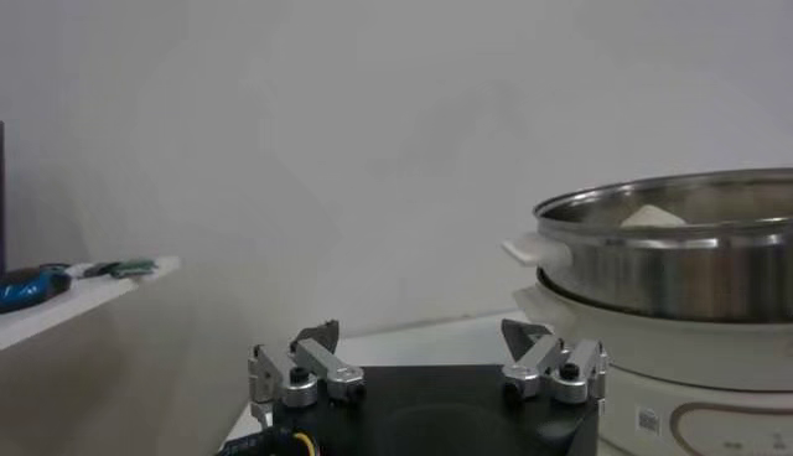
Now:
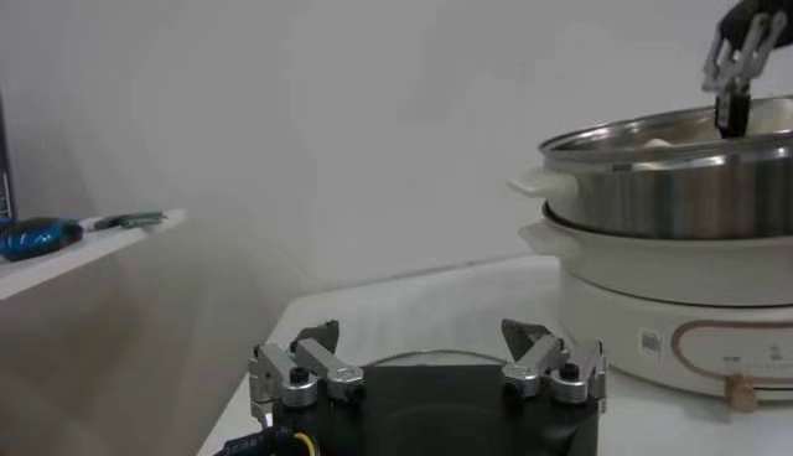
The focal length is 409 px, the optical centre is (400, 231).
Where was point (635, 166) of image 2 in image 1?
[628, 242]
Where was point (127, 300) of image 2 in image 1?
[112, 345]
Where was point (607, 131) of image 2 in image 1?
[600, 194]
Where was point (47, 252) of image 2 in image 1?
[32, 304]
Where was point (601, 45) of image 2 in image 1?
[594, 107]
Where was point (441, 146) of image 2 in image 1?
[437, 199]
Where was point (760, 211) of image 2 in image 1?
[754, 295]
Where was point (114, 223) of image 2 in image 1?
[104, 271]
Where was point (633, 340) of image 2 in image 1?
[631, 417]
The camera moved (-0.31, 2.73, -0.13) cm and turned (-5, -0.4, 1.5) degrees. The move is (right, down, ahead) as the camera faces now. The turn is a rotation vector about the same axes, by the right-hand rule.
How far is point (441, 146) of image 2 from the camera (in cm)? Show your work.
Same point in image 1: (437, 199)
Lens distortion: small
With the camera's turn undone = (437, 199) rotated by (5, 0.4, -1.5) degrees = (439, 162)
Disparity in y = 162 - 146 = 16 px
Pixels from centre = 162 - 231 = -69 px
Depth = (focal length × move down - pixels from centre × move ahead) / disparity = (409 × 2.73 - (-69) × (-0.13)) / 16 = (1116.57 - 8.97) / 16 = 1107.6 / 16 = 69.2 cm
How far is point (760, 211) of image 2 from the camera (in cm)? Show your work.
Same point in image 1: (754, 295)
Lens distortion: small
With the camera's turn undone = (754, 295) rotated by (5, 0.4, -1.5) degrees = (757, 250)
Disparity in y = 250 - 211 = 39 px
Pixels from centre = 250 - 231 = 19 px
Depth = (focal length × move down - pixels from centre × move ahead) / disparity = (409 × 2.73 - 19 × (-0.13)) / 39 = (1116.57 - (-2.47)) / 39 = 1119.04 / 39 = 28.7 cm
